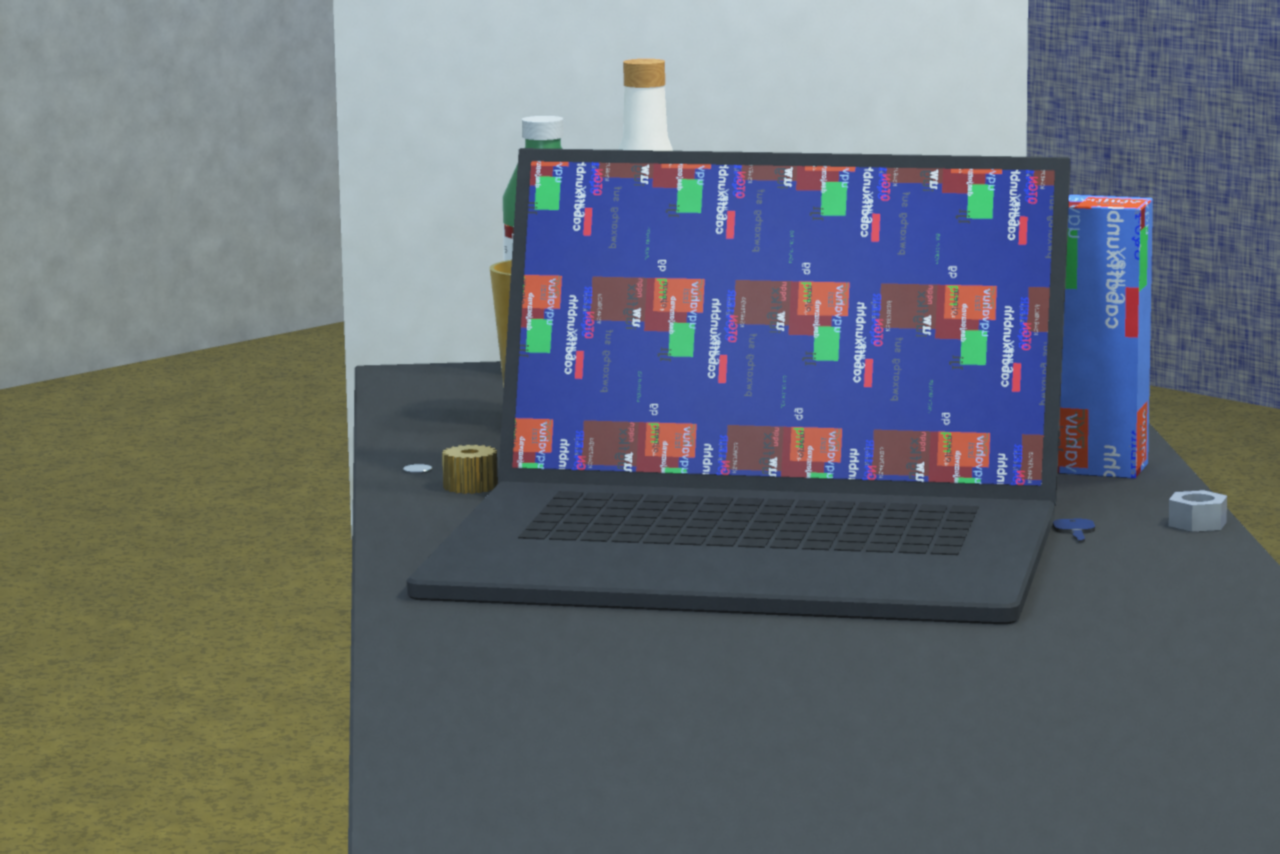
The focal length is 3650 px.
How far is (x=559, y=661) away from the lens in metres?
1.970

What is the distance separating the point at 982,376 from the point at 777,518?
16.5 centimetres

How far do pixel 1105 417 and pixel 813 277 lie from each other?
21.4 centimetres

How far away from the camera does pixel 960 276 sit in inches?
89.43

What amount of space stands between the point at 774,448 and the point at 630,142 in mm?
398

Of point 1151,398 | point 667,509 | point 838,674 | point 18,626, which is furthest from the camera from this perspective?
point 1151,398

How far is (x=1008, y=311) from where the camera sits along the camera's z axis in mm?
2263

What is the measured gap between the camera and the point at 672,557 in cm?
212.8

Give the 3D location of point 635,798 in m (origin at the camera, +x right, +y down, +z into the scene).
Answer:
(-0.002, 0.178, 1.750)

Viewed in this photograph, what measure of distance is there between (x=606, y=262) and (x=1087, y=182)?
4.044 metres

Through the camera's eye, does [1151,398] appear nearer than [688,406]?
No

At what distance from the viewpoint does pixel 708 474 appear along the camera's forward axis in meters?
2.285

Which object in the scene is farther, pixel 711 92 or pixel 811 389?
pixel 711 92

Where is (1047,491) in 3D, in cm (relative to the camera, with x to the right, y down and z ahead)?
(25.1, 4.0, 224.4)

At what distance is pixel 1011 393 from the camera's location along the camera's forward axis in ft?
7.400

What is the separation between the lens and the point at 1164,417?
6.012 metres

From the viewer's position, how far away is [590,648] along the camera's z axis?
1993 mm
